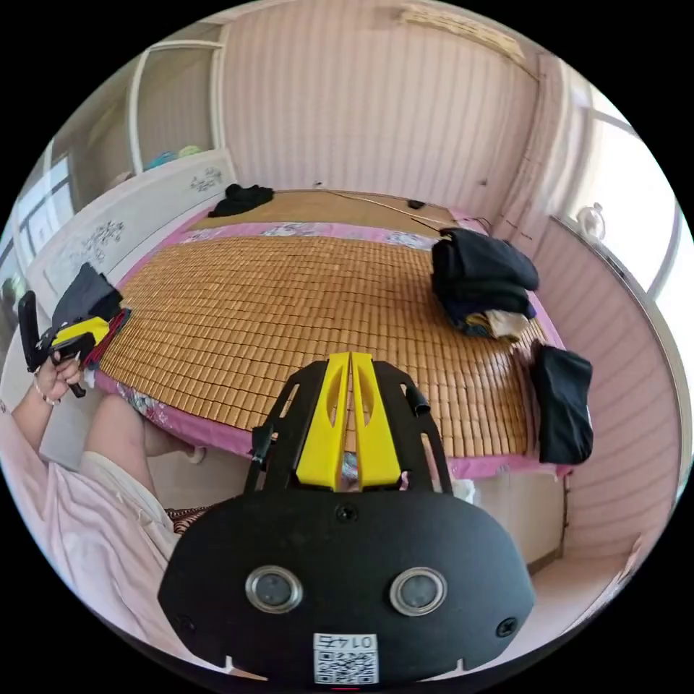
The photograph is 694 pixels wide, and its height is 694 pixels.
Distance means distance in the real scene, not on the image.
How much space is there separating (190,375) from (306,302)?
1.202ft

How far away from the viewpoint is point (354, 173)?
50.98 inches

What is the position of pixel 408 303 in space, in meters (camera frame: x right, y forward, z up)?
(0.174, 0.584, 0.155)

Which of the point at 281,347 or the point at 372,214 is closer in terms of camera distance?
the point at 281,347

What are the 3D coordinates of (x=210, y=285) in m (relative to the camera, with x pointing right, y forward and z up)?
(-0.501, 0.603, 0.249)

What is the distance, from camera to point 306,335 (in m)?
0.490

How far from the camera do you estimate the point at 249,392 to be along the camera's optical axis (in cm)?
39.9

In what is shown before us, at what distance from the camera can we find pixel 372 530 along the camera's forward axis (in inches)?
1.56

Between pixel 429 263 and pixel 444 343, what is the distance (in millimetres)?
423

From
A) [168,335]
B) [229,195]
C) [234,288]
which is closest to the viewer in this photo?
[168,335]

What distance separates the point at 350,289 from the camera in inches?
23.73

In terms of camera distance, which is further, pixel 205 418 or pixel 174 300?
pixel 174 300

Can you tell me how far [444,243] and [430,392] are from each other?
0.373m

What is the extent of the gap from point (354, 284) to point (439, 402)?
1.400ft

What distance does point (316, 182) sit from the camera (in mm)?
1382

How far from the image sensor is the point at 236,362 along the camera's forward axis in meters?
0.437

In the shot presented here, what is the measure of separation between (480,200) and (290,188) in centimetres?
170.4

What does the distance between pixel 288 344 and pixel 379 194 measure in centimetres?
167.8

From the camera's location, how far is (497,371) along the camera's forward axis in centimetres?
45.3

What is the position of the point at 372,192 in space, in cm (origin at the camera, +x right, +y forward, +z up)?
(19.6, 141.8, 139.2)

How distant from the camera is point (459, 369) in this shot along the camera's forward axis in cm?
45.4

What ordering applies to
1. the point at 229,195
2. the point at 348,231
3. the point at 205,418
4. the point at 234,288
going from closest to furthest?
1. the point at 205,418
2. the point at 234,288
3. the point at 348,231
4. the point at 229,195

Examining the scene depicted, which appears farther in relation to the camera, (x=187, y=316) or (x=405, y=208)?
(x=405, y=208)
